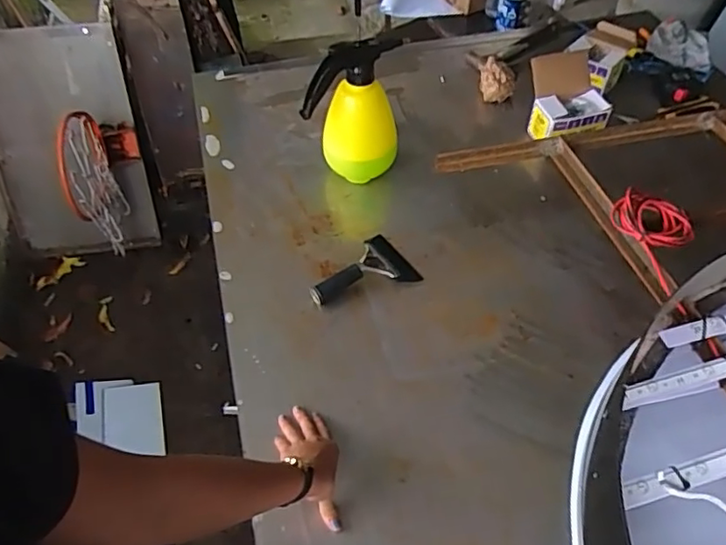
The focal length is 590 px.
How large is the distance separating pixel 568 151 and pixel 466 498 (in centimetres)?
65.4

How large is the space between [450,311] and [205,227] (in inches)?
56.98

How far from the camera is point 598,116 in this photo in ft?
3.817

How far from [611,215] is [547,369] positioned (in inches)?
10.77

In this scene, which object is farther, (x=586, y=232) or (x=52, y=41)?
(x=52, y=41)

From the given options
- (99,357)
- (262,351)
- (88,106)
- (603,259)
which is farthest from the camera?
(88,106)

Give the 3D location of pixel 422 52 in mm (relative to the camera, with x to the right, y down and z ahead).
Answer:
(153, -564, 1502)

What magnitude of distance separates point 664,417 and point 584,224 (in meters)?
0.382

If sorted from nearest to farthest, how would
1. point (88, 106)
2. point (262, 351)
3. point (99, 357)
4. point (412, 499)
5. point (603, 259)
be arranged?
point (412, 499) < point (262, 351) < point (603, 259) < point (99, 357) < point (88, 106)

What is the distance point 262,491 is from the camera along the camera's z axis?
0.564m

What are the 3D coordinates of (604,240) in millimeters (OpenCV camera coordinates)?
(419, -55, 1016)

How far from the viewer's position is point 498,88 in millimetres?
1302

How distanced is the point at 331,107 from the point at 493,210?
1.170ft

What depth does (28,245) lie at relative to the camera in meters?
2.168

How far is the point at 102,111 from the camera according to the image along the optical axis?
203.0cm

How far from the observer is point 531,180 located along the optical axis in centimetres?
113.0

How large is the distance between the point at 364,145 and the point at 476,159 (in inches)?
8.14

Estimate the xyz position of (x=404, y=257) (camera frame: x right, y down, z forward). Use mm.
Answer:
(72, -27, 1028)

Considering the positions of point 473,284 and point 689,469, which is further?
point 473,284

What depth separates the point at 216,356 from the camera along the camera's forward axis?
1812 millimetres

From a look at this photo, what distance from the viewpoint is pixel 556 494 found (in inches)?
29.68

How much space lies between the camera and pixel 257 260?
3.379 feet

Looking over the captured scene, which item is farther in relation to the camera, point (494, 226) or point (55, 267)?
point (55, 267)
